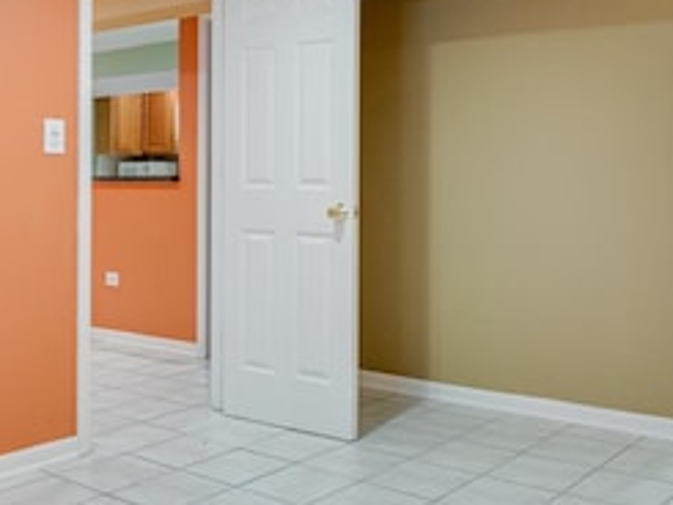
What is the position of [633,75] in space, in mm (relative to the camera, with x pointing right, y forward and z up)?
(1372, 3724, 818)

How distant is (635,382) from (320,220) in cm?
161

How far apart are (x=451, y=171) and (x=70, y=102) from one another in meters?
1.93

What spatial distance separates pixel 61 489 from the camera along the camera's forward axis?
3.37m

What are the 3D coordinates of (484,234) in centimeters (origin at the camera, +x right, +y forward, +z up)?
(77, 431, 10)

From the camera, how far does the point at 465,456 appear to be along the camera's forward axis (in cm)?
365

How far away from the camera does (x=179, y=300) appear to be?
577 centimetres

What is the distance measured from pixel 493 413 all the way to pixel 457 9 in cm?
206

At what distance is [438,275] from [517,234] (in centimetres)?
52

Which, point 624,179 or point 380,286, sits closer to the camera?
point 624,179

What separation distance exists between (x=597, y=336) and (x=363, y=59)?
195 centimetres

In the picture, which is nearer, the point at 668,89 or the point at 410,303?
the point at 668,89

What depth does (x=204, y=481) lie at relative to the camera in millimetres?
3417

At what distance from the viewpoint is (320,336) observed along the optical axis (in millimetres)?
3956

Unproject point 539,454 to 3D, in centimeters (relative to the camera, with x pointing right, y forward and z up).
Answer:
(86, 365, -83)

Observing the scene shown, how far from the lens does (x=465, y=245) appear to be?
173 inches

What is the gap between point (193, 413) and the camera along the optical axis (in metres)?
4.41

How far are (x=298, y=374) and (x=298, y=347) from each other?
0.13 m

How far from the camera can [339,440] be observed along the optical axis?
12.8 feet

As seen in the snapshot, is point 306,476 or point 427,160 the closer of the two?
point 306,476

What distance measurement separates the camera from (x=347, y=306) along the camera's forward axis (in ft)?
12.6
